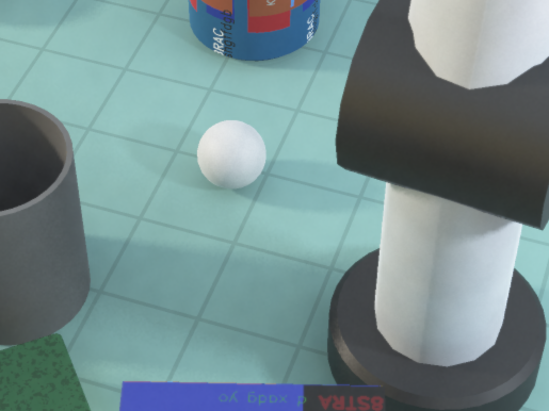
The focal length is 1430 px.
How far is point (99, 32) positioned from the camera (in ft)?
3.058

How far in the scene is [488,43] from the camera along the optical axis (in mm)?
570

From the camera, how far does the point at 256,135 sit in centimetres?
82.1

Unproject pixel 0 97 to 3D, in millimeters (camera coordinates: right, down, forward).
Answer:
(-170, -67, 890)

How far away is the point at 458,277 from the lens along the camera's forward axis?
2.164 ft

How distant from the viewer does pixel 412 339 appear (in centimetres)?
70.2

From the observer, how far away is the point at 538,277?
0.795 m

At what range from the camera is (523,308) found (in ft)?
2.414

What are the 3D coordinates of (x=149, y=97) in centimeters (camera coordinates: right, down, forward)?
(-7.7, -6.7, 89.1)

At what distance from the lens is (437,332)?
0.692m

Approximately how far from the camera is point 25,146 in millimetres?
762
